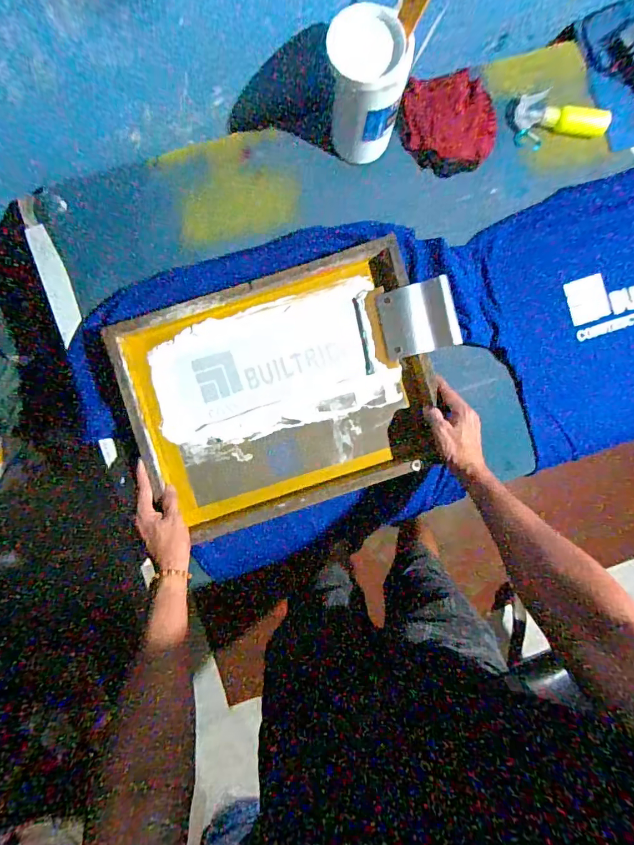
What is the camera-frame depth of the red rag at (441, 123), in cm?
67.4
